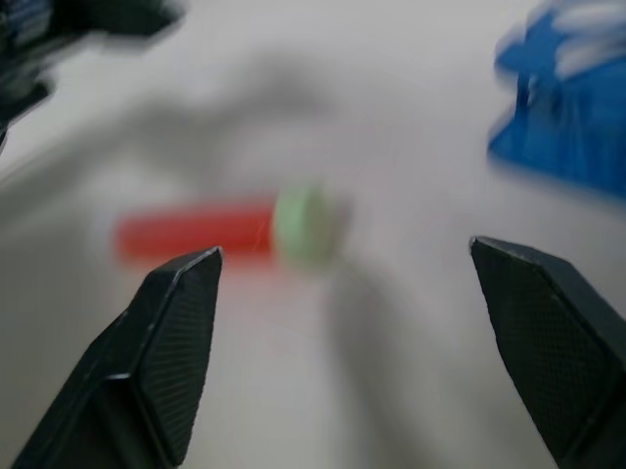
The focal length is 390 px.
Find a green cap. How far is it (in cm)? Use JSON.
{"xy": [303, 230], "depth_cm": 14.5}
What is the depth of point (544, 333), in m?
0.07
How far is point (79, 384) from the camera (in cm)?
5.5
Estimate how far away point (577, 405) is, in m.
0.06
